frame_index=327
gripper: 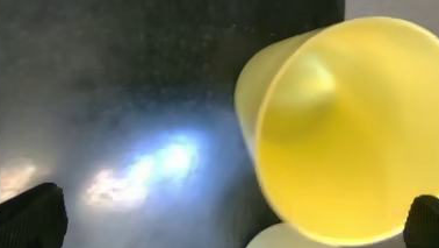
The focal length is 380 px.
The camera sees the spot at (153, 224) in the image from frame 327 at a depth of 20.5 cm.
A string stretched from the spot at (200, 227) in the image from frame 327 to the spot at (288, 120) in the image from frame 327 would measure 7.6 cm.
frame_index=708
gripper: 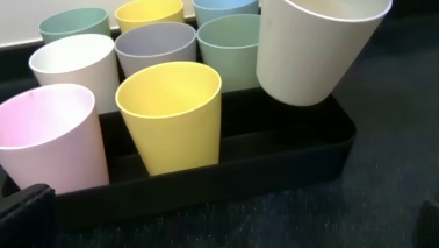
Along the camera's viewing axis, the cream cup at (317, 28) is 21.4 cm out.
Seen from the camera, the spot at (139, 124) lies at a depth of 25.8 cm.
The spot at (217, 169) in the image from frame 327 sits 20.6 cm from the camera.
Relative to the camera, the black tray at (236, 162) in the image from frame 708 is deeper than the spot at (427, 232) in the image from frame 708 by 18.9 cm.
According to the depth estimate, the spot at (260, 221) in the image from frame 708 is 28.5 cm from the camera.
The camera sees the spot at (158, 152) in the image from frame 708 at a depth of 27.4 cm.
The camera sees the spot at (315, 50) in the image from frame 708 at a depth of 22.7 cm.
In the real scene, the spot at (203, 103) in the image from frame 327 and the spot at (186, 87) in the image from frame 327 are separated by 1.3 cm, point to point.
